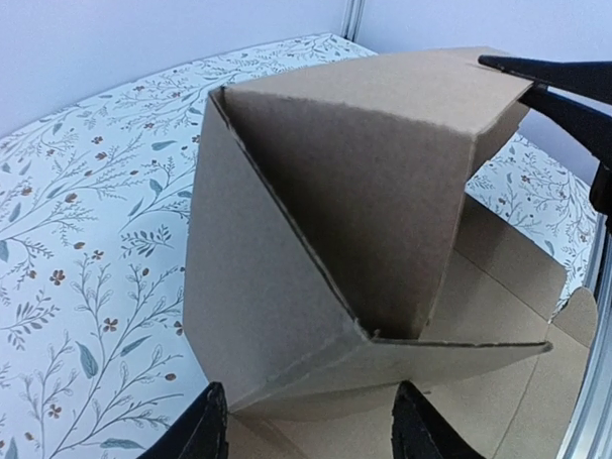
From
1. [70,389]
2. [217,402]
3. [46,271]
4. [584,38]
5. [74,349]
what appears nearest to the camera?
[217,402]

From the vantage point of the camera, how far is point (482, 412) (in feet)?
0.749

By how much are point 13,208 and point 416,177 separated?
434mm

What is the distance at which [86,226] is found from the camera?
30.1 centimetres

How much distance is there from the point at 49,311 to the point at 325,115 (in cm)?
30.0

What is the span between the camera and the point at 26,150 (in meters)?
0.365

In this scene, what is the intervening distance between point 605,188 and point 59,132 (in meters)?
0.582

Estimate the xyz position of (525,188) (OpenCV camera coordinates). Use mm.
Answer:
(327, -61, 439)

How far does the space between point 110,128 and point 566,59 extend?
759 millimetres

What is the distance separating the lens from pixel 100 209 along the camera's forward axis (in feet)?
1.045

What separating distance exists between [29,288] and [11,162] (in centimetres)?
22.7

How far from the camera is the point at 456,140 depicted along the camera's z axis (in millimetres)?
53

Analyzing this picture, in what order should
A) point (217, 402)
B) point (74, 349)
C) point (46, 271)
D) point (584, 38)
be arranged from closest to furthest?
point (217, 402), point (74, 349), point (46, 271), point (584, 38)

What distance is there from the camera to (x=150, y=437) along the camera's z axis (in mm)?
195

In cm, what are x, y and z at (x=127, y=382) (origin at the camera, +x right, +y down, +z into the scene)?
(-13.3, 11.5, 21.7)

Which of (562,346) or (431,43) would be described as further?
(431,43)

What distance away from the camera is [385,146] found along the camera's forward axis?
0.064 meters

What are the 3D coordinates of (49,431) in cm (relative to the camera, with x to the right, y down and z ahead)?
(-19.1, 15.1, 17.7)

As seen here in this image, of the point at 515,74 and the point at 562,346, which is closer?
the point at 515,74

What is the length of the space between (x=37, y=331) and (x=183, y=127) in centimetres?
30.5

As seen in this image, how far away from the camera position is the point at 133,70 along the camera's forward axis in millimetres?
493

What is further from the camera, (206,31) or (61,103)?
(206,31)

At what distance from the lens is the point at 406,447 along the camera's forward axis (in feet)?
0.260
